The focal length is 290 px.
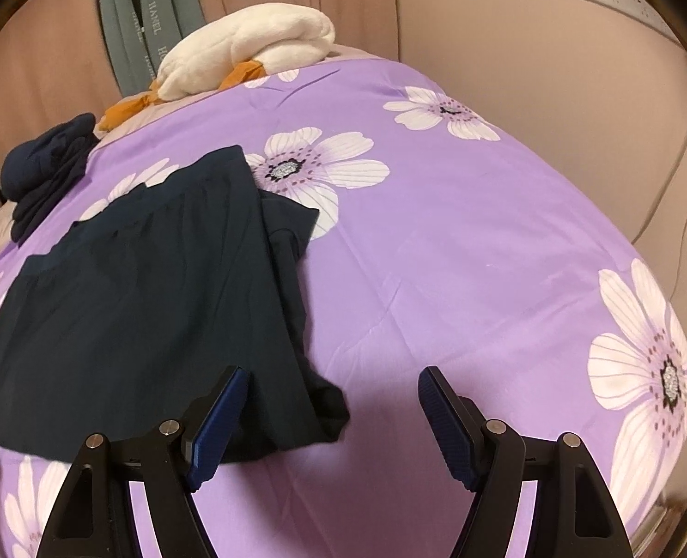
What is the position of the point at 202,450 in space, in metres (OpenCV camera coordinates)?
(-0.040, 0.048, 0.063)

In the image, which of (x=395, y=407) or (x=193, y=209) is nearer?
(x=395, y=407)

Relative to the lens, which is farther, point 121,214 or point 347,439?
point 121,214

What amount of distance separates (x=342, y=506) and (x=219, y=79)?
0.803 metres

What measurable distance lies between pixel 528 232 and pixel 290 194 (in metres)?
0.232

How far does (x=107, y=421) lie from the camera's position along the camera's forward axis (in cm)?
12.0

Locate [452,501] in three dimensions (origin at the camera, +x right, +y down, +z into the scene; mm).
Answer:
(57, 111, 104)

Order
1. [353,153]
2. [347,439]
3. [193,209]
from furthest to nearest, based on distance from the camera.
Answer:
[353,153], [193,209], [347,439]

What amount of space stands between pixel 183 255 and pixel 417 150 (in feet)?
0.930

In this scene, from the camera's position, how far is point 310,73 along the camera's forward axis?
499 mm

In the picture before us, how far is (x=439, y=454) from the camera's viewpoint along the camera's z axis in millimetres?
121

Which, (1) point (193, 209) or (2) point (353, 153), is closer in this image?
(1) point (193, 209)

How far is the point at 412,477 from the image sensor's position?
0.115 meters

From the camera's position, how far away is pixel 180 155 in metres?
0.409

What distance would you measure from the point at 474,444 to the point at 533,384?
4.16 inches

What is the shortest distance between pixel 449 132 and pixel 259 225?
316 millimetres

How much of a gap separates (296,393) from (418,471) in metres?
0.075

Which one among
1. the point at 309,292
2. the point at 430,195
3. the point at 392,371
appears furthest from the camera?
the point at 430,195

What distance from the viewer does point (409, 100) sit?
450 mm

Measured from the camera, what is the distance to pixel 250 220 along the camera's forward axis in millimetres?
186

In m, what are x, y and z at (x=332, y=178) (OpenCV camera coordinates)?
(-0.011, -0.105, 0.287)

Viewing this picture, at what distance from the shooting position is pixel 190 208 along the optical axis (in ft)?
0.742

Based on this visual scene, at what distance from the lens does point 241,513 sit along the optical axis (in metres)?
0.103
